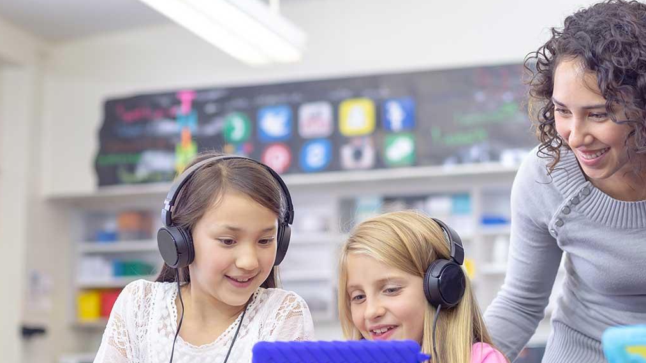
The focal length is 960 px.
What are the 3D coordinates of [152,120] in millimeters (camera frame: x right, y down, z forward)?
(-923, -332, 5176)

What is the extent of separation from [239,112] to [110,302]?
1231 millimetres

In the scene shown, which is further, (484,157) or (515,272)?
(484,157)

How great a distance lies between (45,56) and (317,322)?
85.8 inches

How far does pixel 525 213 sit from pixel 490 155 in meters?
2.79

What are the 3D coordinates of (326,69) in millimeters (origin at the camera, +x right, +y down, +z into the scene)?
(16, -578, 4948)

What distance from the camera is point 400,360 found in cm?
116

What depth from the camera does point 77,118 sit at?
5326 millimetres

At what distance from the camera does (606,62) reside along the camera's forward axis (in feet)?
4.91

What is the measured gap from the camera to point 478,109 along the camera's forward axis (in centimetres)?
457

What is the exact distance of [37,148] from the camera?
5288mm

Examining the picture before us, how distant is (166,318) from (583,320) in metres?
0.77

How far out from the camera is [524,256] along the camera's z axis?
5.97 feet

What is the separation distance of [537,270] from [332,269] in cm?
292

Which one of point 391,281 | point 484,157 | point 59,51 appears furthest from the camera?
point 59,51

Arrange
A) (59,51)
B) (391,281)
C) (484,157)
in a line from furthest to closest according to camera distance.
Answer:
(59,51), (484,157), (391,281)

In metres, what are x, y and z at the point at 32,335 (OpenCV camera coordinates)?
(-1.53, 0.81, 5.02)

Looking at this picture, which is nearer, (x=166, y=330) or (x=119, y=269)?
(x=166, y=330)

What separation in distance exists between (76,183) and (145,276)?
736 millimetres

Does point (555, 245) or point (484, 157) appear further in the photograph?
point (484, 157)

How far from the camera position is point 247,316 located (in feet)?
5.77

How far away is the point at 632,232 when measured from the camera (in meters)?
1.64

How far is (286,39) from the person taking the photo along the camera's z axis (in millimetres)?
4303
